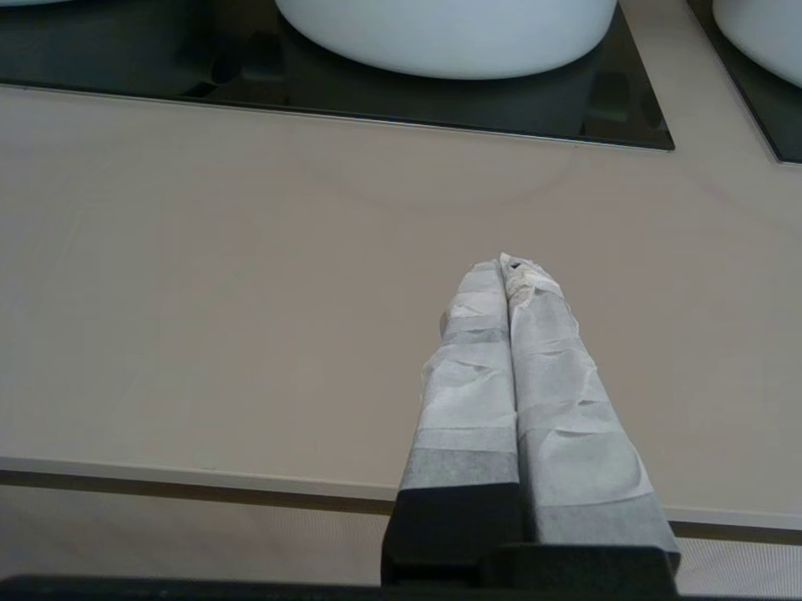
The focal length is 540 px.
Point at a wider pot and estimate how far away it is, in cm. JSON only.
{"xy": [446, 37], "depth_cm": 41.3}
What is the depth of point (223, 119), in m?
0.395
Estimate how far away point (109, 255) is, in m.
0.307
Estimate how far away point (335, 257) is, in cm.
31.9
